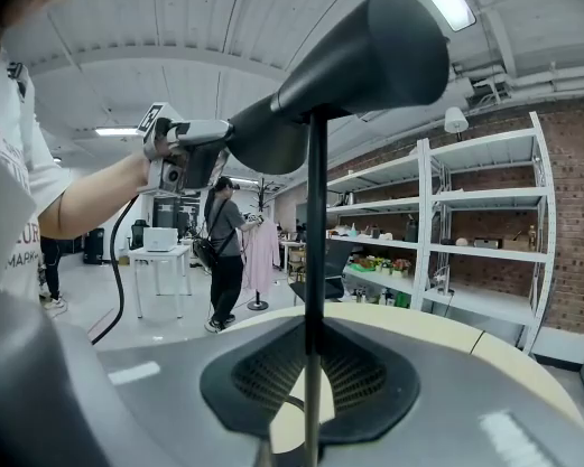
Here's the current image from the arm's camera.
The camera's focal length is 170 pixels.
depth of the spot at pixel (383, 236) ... 5 feet
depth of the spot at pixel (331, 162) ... 12 feet
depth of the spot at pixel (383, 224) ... 8 feet
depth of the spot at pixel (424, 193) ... 4 feet
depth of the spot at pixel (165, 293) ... 8 feet
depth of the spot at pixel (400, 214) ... 7 feet
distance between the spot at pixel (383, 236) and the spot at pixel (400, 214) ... 2 feet
